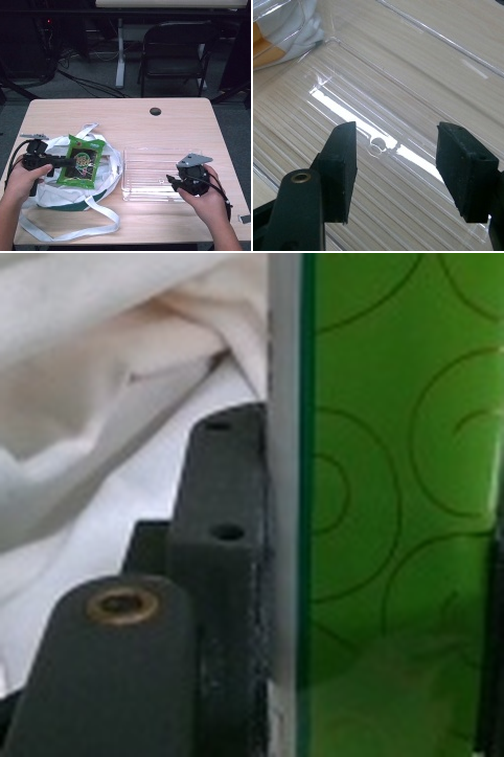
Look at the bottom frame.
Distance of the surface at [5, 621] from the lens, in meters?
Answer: About 0.19 meters
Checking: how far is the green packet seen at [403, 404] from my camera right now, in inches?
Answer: About 3 inches
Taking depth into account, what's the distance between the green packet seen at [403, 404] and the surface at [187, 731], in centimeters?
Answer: About 4 centimeters
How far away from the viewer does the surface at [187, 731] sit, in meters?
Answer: About 0.06 meters
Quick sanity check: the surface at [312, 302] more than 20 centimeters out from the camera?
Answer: No
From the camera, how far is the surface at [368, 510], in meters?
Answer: About 0.08 meters
